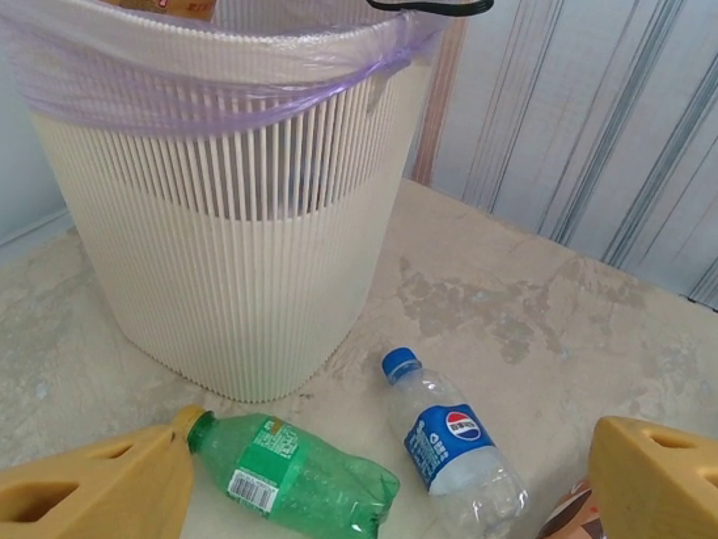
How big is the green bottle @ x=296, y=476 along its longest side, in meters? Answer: 0.143 meters.
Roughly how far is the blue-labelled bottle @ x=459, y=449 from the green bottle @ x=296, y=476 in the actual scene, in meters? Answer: 0.112 meters.
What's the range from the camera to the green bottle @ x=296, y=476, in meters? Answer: 0.321 meters.
